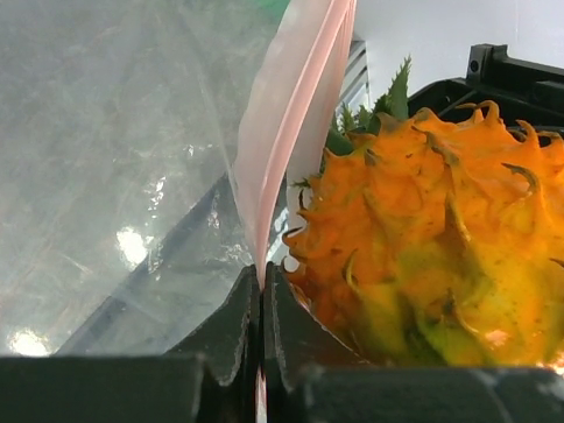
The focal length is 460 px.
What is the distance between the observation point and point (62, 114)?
286mm

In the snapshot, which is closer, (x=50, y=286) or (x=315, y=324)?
(x=315, y=324)

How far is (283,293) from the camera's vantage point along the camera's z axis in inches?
4.64

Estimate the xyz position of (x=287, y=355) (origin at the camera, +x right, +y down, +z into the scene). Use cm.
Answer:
(0.1, 2.5, 7.8)

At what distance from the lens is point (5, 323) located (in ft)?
0.89

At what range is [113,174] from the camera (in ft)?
1.08

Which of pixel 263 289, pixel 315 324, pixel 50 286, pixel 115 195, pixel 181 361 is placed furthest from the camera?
pixel 115 195

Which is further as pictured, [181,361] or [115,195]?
[115,195]

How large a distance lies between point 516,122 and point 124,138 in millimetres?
255

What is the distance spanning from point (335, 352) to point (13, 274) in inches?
10.08

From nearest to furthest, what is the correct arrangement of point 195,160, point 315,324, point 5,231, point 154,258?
1. point 315,324
2. point 5,231
3. point 154,258
4. point 195,160

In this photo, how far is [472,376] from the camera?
3.3cm

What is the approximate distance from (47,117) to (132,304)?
16.3 cm

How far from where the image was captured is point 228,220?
474 millimetres

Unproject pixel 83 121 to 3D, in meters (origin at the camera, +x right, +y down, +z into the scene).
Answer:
(-0.133, -0.060, 0.300)

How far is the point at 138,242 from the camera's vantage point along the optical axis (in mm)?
362

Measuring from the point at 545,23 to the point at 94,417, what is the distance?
2.443ft

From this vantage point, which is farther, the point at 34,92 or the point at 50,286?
the point at 50,286

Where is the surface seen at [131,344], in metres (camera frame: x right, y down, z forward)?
(-0.124, 0.109, 0.370)

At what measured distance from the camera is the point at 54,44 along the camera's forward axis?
27.4cm

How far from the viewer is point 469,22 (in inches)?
26.12

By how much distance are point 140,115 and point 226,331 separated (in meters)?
0.29
